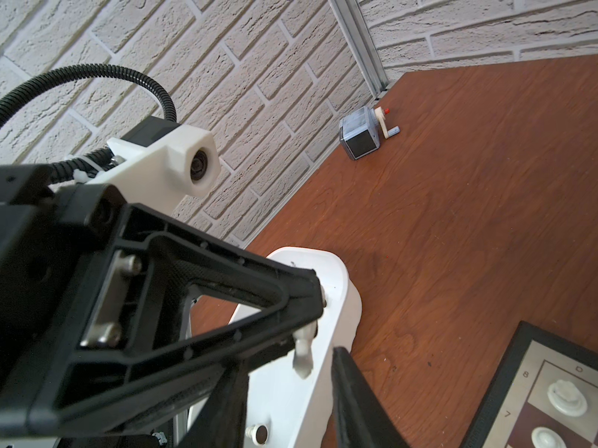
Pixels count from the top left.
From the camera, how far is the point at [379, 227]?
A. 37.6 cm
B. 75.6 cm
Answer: A
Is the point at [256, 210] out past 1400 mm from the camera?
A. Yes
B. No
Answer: B
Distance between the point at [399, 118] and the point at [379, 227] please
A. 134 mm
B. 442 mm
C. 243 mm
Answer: C
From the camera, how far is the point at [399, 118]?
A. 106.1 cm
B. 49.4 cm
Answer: B
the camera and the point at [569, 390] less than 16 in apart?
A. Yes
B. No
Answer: A
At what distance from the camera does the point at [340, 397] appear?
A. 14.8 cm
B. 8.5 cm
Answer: B
